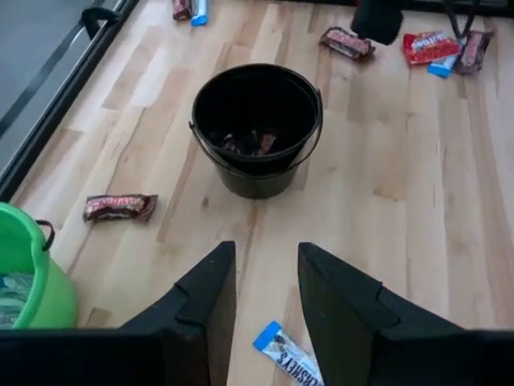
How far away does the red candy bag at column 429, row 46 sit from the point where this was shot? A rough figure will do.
0.58 m

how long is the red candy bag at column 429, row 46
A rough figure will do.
0.09 m

